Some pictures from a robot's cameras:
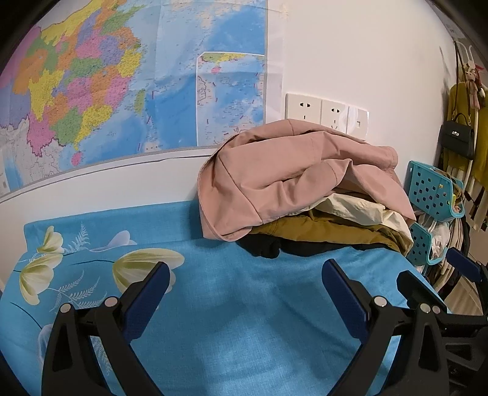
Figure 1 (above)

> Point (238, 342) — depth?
Somewhere near 186 mm.
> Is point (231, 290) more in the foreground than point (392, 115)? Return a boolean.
True
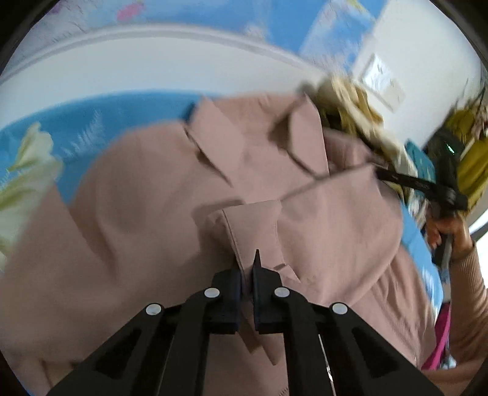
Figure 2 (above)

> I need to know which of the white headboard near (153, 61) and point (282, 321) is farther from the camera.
It's the white headboard near (153, 61).
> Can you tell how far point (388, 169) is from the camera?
Estimated at 258 mm.
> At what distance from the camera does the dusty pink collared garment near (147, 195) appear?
141 mm.
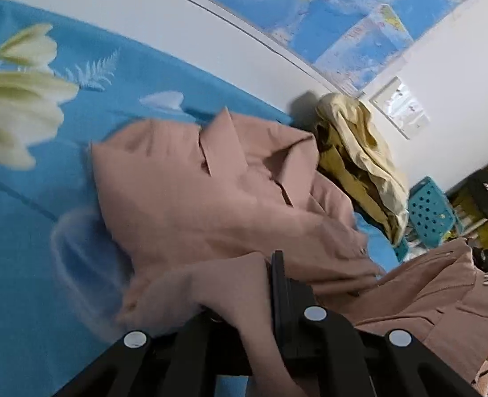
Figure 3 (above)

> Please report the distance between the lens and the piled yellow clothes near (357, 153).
I'd say 497 mm.
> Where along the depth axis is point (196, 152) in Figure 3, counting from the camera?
335 mm or so.
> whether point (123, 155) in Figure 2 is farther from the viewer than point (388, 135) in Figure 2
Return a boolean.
False
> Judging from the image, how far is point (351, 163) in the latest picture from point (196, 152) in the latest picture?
Just about 332 mm.
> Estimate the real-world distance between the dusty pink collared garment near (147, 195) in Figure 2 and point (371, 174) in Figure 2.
Roughly 302 mm in a straight line.
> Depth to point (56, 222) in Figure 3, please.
It's roughly 198 mm from the lens.
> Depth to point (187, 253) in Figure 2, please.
Around 132 mm.
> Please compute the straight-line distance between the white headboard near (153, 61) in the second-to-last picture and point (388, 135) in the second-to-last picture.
roughly 455 mm
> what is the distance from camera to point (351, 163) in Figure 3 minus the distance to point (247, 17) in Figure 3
Close to 164 mm.
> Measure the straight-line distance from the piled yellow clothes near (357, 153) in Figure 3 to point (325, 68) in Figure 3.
Estimated: 177 mm.
